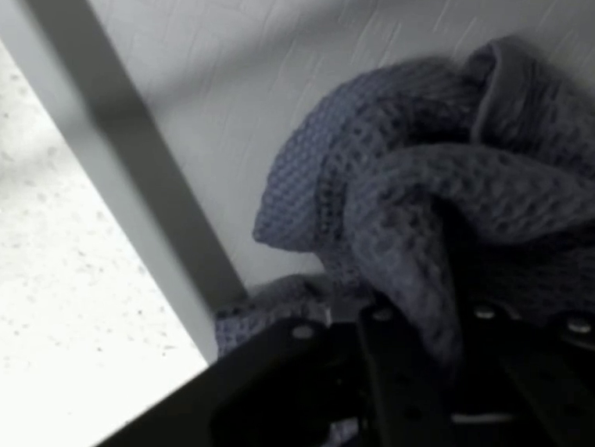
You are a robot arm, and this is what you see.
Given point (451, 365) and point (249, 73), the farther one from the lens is point (249, 73).
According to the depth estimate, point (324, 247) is 160 millimeters from the camera.
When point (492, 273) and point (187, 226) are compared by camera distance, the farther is point (187, 226).
